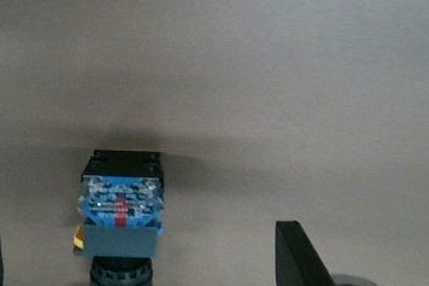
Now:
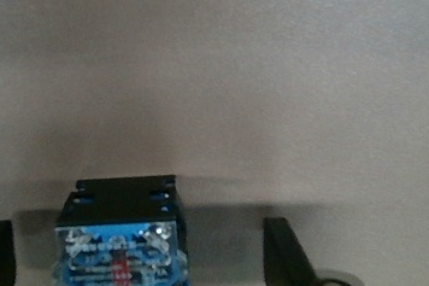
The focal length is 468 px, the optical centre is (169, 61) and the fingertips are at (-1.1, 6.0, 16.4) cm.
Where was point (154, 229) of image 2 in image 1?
[144, 182]
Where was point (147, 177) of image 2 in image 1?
[141, 152]
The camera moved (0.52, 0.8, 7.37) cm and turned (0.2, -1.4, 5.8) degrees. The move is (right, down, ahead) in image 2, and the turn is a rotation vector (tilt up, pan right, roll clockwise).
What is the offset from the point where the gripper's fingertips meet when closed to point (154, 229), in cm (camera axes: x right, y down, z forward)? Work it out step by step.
Same point in image 1: (144, 182)
Lens distortion: small
Corrected for the turn = (144, 182) rotated by (-0.2, 1.4, -5.8) degrees = (168, 185)
Parallax in y = 185 - 229 = -44 px
Pixels from centre = 185 - 61 = 124 px
Depth = (focal length * move down - pixels from centre * move ahead) / parallax = (468 * 0.8 - 124 * 7.37) / (-44) = (374.4 - 913.88) / (-44) = -539.48 / (-44) = 12.3 cm
Right of the camera = (x - centre x) * depth / focal length = (154 - 169) * 12.3 / 468 = -0.4 cm
Down from the camera = (y - centre y) * depth / focal length = (229 - 61) * 12.3 / 468 = 4.4 cm
From the fingertips = (right, down, depth) - fingertips = (-0.4, 4.4, 12.3) - (-1.1, 6.0, 16.4) = (0.7, -1.6, -4.1) cm
Would closing now pinch that exact spot? no
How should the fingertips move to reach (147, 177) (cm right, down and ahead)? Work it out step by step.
Same point in image 1: (141, 152)
Lens distortion: small
Corrected for the turn = (141, 152) rotated by (-0.2, 1.4, -5.8) degrees = (162, 155)
Parallax in y = 155 - 177 = -22 px
Pixels from centre = 155 - 61 = 94 px
Depth = (focal length * move down - pixels from centre * move ahead) / parallax = (468 * 0.8 - 94 * 7.37) / (-22) = (374.4 - 692.78) / (-22) = -318.38 / (-22) = 14.5 cm
Right of the camera = (x - centre x) * depth / focal length = (147 - 169) * 14.5 / 468 = -0.7 cm
Down from the camera = (y - centre y) * depth / focal length = (177 - 61) * 14.5 / 468 = 3.6 cm
From the fingertips = (right, down, depth) - fingertips = (-0.7, 3.6, 14.5) - (-1.1, 6.0, 16.4) = (0.4, -2.4, -1.9) cm
Would closing now pinch that exact spot? no
